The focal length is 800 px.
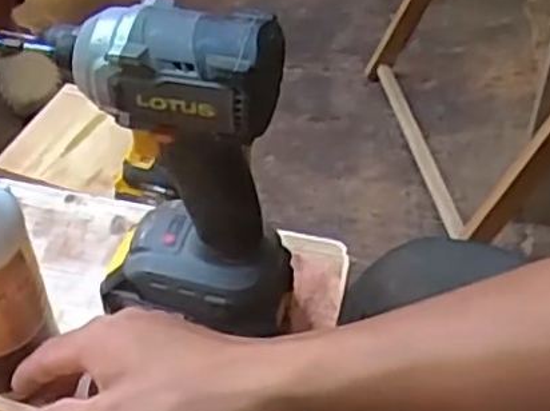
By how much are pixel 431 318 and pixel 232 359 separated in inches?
3.73

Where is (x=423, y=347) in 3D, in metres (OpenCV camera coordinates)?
(0.065, 0.063, 0.381)

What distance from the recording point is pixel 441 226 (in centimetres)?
143.2

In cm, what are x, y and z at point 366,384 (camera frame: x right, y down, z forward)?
(4.0, 8.0, 37.8)

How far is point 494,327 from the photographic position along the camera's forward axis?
1.239 feet

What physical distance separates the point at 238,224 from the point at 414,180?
1084 mm

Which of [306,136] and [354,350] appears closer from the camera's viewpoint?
[354,350]

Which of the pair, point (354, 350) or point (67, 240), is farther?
point (67, 240)

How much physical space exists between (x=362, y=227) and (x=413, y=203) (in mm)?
109

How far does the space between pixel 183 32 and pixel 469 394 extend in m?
0.208

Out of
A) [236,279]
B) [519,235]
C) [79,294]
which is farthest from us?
[519,235]

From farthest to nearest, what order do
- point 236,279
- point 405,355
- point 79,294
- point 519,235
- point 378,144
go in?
1. point 378,144
2. point 519,235
3. point 79,294
4. point 236,279
5. point 405,355

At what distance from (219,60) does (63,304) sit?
0.895 ft

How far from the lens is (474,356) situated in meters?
0.372

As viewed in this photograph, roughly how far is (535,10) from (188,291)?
1.721 metres

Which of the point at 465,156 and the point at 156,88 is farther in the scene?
the point at 465,156

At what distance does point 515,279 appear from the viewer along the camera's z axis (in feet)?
1.289

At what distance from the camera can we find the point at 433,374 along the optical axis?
374mm

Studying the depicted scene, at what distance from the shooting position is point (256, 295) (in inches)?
19.10

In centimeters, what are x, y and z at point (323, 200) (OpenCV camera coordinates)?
(8.3, -1.0, 145.1)

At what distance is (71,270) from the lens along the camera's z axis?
1.914ft

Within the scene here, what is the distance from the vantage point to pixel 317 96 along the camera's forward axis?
1.687 m

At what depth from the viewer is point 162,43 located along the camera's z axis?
38.1 centimetres
